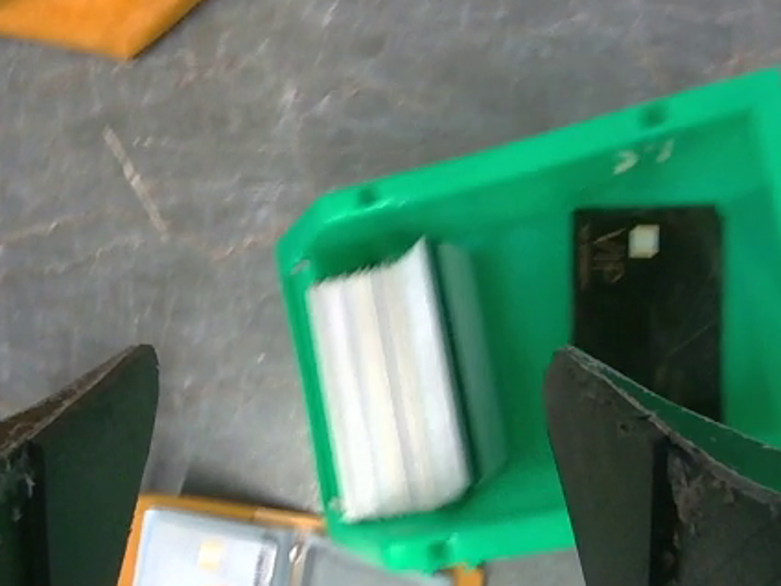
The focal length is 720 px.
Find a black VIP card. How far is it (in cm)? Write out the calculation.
Location: (645, 260)
Edge pixels: (575, 314), (721, 314)
Size in pixels = 721 - 575 = 146 px
True size ≈ 5.2 cm
Distance from the camera = focal length × true size / size in pixels = 720 × 5.2 / 146 = 25.6 cm
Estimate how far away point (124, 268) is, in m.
0.355
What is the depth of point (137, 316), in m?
0.351
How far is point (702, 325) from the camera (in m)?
0.268
